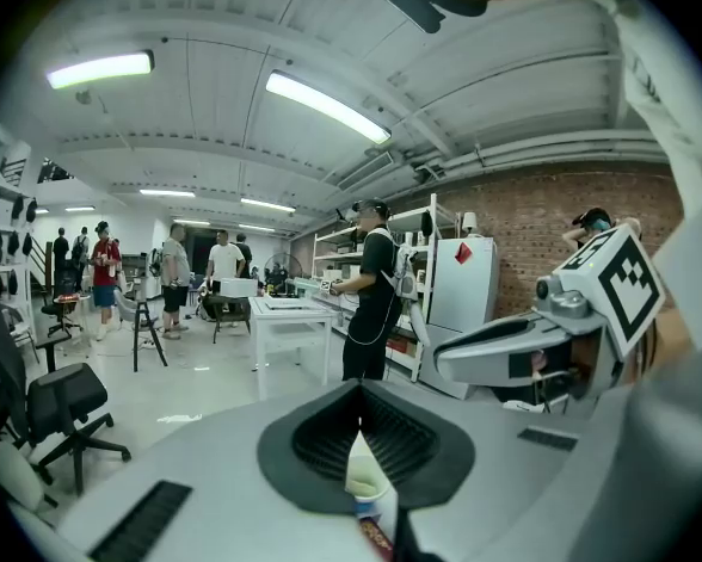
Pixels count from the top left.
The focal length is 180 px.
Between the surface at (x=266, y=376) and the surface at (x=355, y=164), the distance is 3153 millimetres.
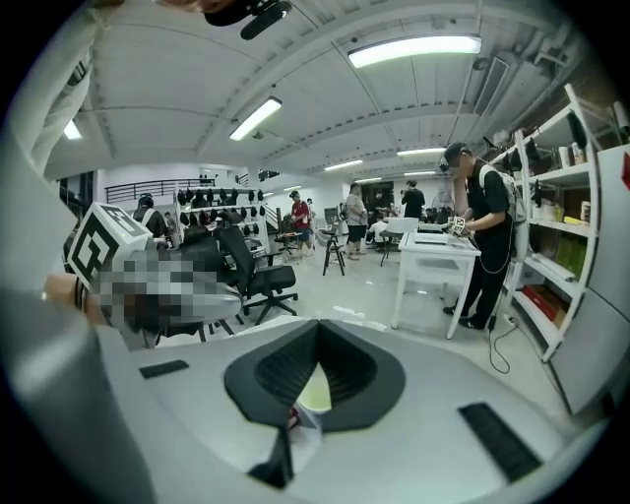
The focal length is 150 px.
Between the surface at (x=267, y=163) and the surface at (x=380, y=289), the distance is 4382 millimetres.
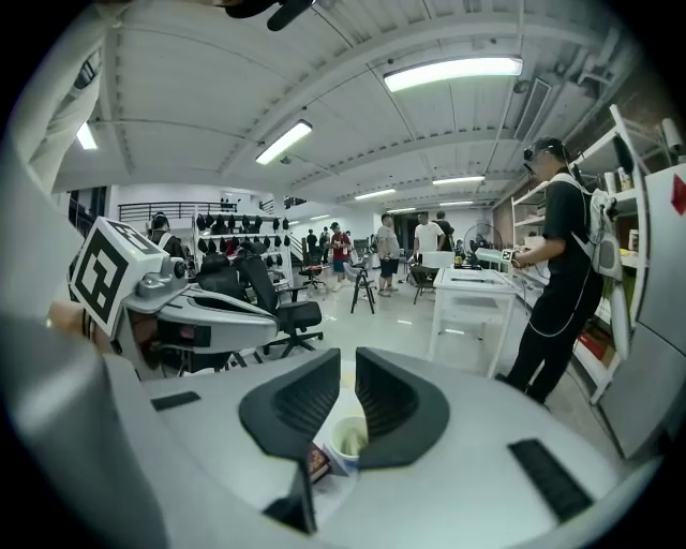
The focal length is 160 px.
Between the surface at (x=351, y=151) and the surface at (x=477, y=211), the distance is 4153 millimetres.
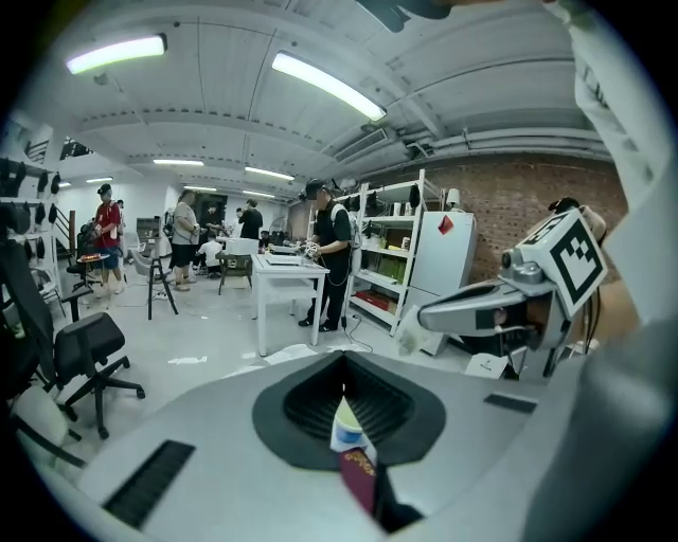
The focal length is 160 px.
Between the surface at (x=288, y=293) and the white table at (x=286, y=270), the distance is 214 millimetres.
